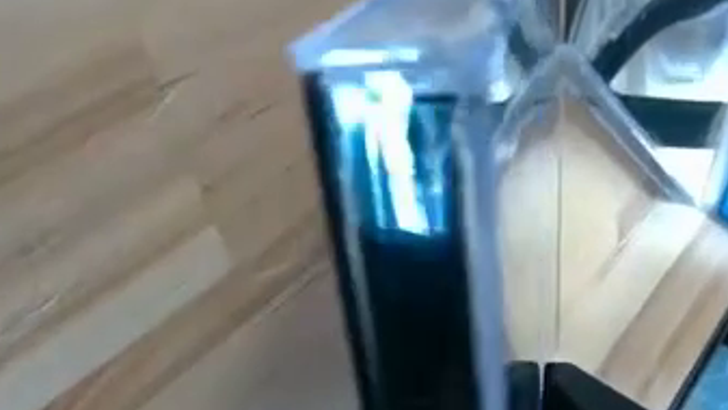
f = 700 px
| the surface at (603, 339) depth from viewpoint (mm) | 276 |
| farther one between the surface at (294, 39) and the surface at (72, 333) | surface at (294, 39) |
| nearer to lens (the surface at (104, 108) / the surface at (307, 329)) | surface at (104, 108) |
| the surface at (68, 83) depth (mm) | 107 |
